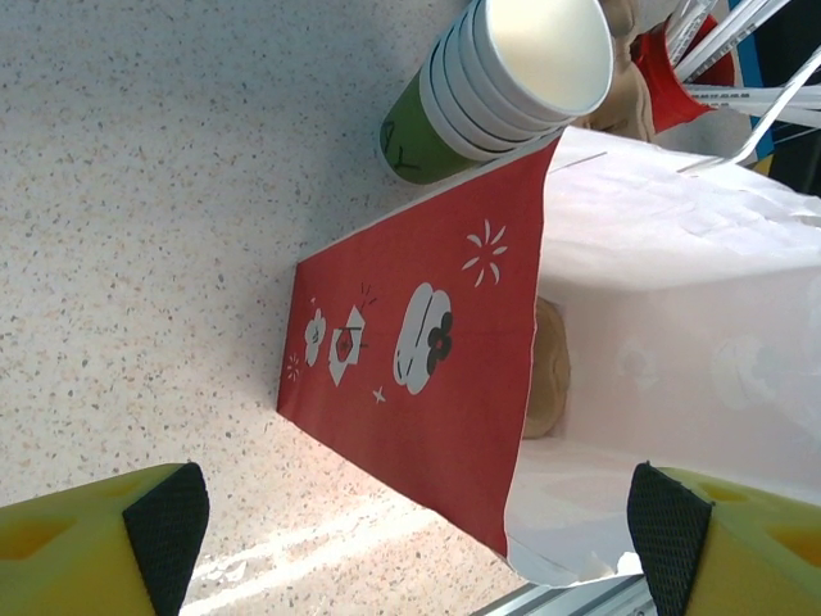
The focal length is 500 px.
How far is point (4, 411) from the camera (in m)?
0.279
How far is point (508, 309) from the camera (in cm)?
13.7
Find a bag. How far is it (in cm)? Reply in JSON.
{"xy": [680, 276], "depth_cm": 29.9}
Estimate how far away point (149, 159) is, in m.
0.325
